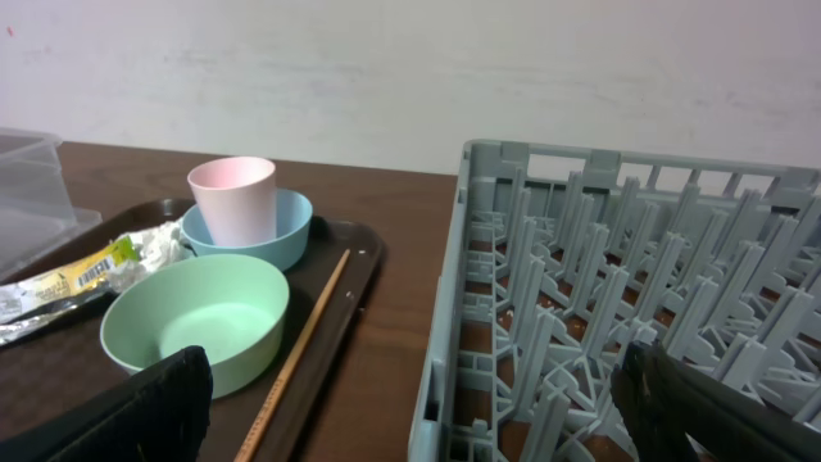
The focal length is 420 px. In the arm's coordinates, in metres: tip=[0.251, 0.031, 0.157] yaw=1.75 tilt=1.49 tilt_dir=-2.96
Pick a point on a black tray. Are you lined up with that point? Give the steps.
Black tray: at (58, 370)
Going straight down, the gripper lands: below the picture
Offset right in the picture ~ -0.247 m
Offset up in the picture ~ 0.137 m
Picture right, in the arm's axes = (cos(yaw), sin(yaw)) = (cos(1.75), sin(1.75)) = (-0.178, 0.984)
Picture up, in the arm's axes = (-sin(yaw), cos(yaw)) = (-0.984, -0.178)
Move = offset right * picture right + offset up * picture up = -0.247 * (-0.178, 0.984) + 0.137 * (-0.984, -0.178) = (-0.091, -0.267) m
Goal = tip + move = (0.251, 0.031) + (-0.091, -0.267) = (0.160, -0.236) m
Distance to move = sqrt((-0.091)**2 + (-0.267)**2) = 0.282 m
Lined up (within 0.02 m)? 0.282 >= 0.02, so no
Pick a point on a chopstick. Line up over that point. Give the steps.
Chopstick: at (254, 435)
Going straight down, the gripper lands: below the picture
Offset right in the picture ~ -0.091 m
Offset up in the picture ~ 0.091 m
Picture right, in the arm's axes = (cos(yaw), sin(yaw)) = (cos(1.75), sin(1.75)) = (-0.178, 0.984)
Picture up, in the arm's axes = (-sin(yaw), cos(yaw)) = (-0.984, -0.178)
Move = offset right * picture right + offset up * picture up = -0.091 * (-0.178, 0.984) + 0.091 * (-0.984, -0.178) = (-0.073, -0.106) m
Goal = tip + move = (0.251, 0.031) + (-0.073, -0.106) = (0.178, -0.075) m
Distance to move = sqrt((-0.073)**2 + (-0.106)**2) = 0.129 m
Lined up before the move (within 0.02 m)? 0.129 >= 0.02, so no
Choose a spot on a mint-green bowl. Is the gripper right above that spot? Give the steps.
Mint-green bowl: at (209, 303)
Going straight down, the gripper lands: below the picture
Offset right in the picture ~ -0.161 m
Offset up in the picture ~ 0.198 m
Picture right, in the arm's axes = (cos(yaw), sin(yaw)) = (cos(1.75), sin(1.75)) = (-0.178, 0.984)
Picture up, in the arm's axes = (-sin(yaw), cos(yaw)) = (-0.984, -0.178)
Move = offset right * picture right + offset up * picture up = -0.161 * (-0.178, 0.984) + 0.198 * (-0.984, -0.178) = (-0.166, -0.194) m
Goal = tip + move = (0.251, 0.031) + (-0.166, -0.194) = (0.085, -0.163) m
Distance to move = sqrt((-0.166)**2 + (-0.194)**2) = 0.255 m
Lined up (within 0.02 m)? 0.255 >= 0.02, so no
